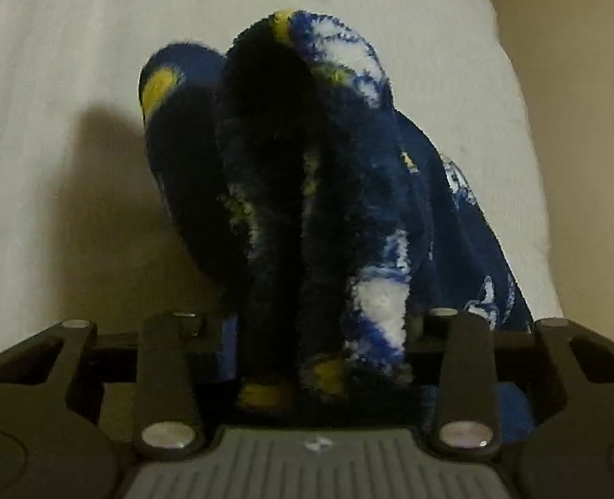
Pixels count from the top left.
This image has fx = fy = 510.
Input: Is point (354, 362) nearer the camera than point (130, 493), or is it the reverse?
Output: point (130, 493)
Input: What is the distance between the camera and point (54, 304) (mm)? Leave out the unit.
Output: 206
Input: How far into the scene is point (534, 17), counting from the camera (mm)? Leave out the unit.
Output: 1887
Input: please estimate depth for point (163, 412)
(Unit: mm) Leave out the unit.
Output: 71
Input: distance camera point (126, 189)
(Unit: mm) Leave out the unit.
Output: 253
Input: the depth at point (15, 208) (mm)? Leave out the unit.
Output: 200
